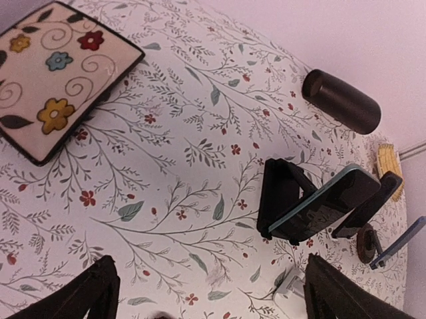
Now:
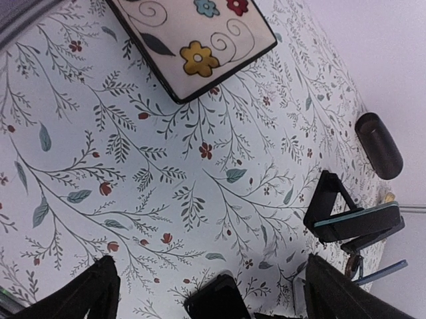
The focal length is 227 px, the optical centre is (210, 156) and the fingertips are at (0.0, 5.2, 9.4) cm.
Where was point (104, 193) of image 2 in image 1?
[12, 263]
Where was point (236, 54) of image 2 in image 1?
[93, 89]
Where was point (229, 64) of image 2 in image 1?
[85, 104]
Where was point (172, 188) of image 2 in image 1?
[65, 244]
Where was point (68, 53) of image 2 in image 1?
out of view
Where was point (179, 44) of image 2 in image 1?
[35, 110]
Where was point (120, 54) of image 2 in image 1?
out of view
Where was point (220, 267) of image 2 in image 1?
[151, 311]
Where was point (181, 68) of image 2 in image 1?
[39, 131]
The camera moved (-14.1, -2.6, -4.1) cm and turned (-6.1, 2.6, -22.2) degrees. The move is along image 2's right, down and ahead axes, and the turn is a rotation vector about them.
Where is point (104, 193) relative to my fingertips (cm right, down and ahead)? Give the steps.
In image 1: (12, 263)
Lens distortion: too large to triangulate
Depth by eye: about 19.3 cm
Right of the camera: about -9.8 cm
Down from the camera: about 3.5 cm
From the fingertips = (right, down, depth) - fingertips = (-9.8, 3.5, 19.3) - (0.0, 5.2, 9.4) = (-9.8, -1.7, 9.9) cm
Between the fingers? no
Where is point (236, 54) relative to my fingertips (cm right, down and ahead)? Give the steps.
In image 1: (93, 89)
Lens distortion: too large to triangulate
Depth by eye: about 26.8 cm
Right of the camera: about 3.3 cm
Down from the camera: about -13.0 cm
From the fingertips = (right, down, depth) - fingertips = (3.3, -13.0, 26.8) - (0.0, 5.2, 9.4) = (3.3, -18.2, 17.4) cm
Between the fingers? no
